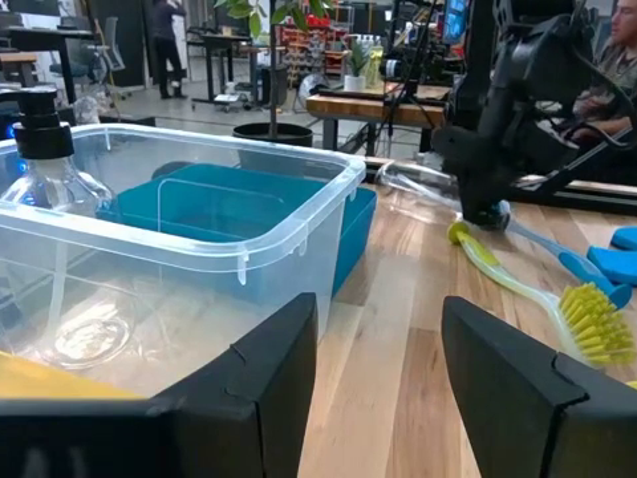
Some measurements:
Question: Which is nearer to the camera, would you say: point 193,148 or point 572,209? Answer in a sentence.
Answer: Looking at point 193,148 and point 572,209, the camera sits closer to point 193,148.

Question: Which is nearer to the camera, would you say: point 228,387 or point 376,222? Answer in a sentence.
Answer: Looking at point 228,387 and point 376,222, the camera sits closer to point 228,387.

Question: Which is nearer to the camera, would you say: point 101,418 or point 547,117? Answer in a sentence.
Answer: Looking at point 101,418 and point 547,117, the camera sits closer to point 101,418.

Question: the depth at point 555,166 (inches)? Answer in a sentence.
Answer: The distance from the camera to point 555,166 is 17.4 inches.

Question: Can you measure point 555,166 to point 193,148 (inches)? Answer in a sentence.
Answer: The segment joining point 555,166 and point 193,148 has a length of 14.5 inches.

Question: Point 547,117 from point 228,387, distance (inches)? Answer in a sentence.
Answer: Going straight from point 547,117 to point 228,387 covers 19.0 inches.

